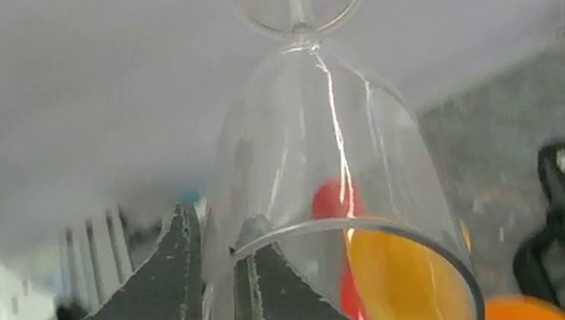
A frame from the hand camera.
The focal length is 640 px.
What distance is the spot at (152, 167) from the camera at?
85.6 centimeters
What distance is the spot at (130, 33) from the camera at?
74.3 centimeters
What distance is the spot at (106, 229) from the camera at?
84.7 centimeters
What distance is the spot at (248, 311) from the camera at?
8.7 centimeters
